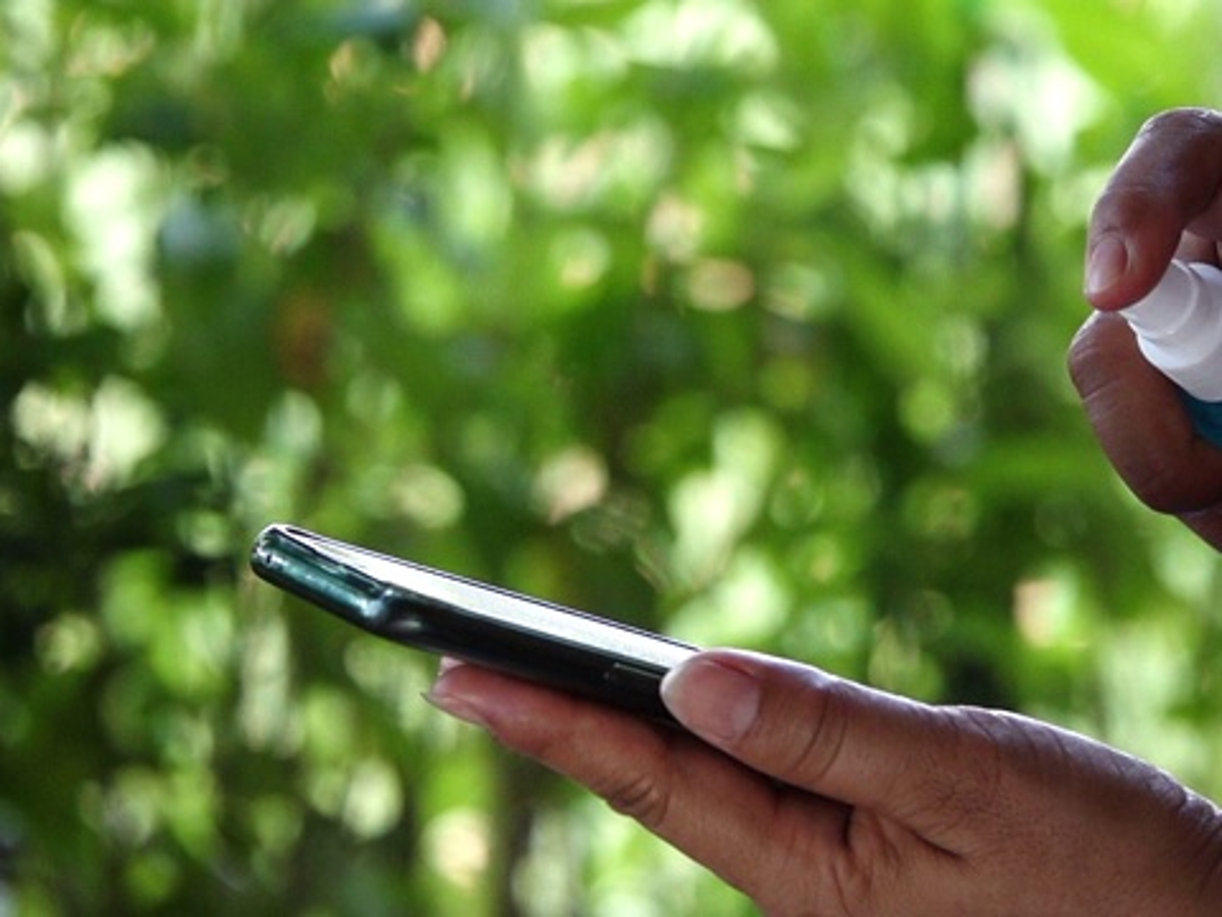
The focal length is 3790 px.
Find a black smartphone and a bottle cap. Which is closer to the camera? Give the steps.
Black smartphone: pixel (469, 617), depth: about 71.7 cm
Bottle cap: pixel (1205, 332), depth: about 79.4 cm
Comparison: 71.7 < 79.4
Closer to the camera: black smartphone
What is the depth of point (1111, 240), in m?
0.780
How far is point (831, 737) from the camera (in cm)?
72.5
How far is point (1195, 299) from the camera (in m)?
0.791
